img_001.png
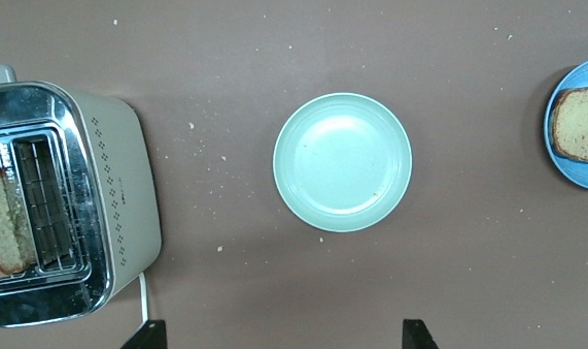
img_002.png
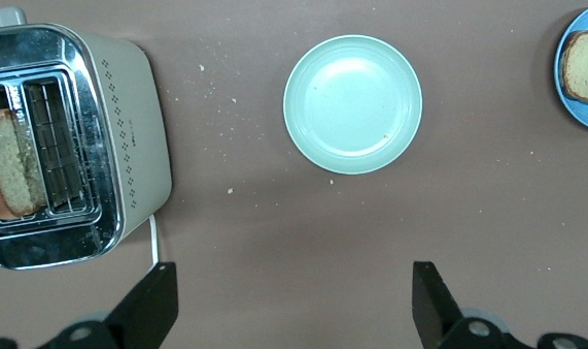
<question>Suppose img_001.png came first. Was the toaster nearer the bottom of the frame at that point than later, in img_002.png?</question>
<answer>yes</answer>
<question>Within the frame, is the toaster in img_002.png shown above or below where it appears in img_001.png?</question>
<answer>above</answer>
